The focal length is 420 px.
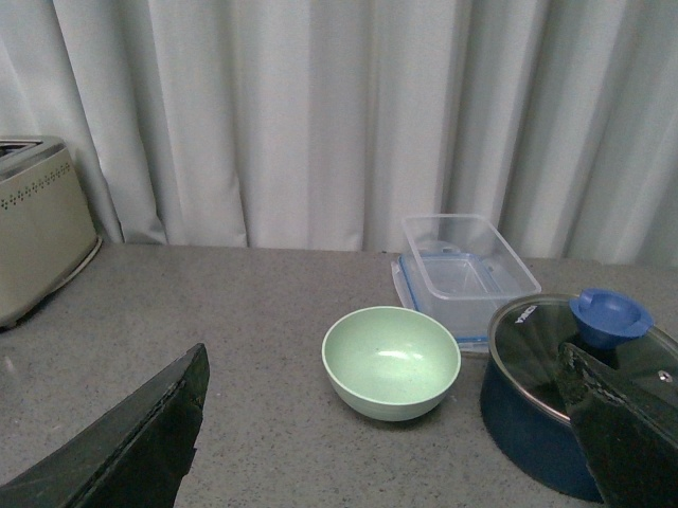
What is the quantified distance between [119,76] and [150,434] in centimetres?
62.2

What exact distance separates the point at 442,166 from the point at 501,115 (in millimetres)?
107

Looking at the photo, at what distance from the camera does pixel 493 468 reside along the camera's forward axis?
37.1 centimetres

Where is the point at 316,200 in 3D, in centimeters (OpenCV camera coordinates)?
(-3.6, -9.2, 65.9)

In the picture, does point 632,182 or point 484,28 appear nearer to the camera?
point 484,28

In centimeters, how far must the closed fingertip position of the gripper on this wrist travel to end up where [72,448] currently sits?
6.1

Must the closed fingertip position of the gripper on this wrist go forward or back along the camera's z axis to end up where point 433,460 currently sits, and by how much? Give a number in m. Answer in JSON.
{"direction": "forward", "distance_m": 0.276}

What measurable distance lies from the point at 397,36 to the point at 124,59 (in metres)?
0.369

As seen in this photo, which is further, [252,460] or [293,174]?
[293,174]

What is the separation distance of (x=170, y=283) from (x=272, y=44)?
36.8 centimetres

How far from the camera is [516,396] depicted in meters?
0.345

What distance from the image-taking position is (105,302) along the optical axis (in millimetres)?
591

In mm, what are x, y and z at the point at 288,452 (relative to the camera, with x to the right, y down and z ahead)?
(-46, 177, 383)

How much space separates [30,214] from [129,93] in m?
0.209

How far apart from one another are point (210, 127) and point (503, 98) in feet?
1.364

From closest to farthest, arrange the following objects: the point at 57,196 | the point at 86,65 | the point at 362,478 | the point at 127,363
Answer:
the point at 362,478
the point at 127,363
the point at 86,65
the point at 57,196

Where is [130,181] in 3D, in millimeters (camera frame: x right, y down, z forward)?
(-316, -118, 636)

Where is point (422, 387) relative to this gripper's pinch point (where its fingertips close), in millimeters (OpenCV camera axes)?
(78, 112, 338)

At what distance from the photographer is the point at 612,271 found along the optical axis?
0.668 meters

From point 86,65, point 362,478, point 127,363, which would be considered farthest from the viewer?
point 86,65

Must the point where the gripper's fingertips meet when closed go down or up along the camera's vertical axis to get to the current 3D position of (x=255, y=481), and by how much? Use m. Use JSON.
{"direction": "down", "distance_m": 0.168}

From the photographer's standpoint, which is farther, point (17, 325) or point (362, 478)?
point (17, 325)

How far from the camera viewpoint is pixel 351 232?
2.280 ft

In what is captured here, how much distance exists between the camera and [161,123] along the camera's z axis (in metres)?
0.619

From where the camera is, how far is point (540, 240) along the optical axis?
0.697 meters

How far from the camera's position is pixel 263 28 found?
537 millimetres

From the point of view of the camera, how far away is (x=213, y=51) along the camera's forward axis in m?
0.551
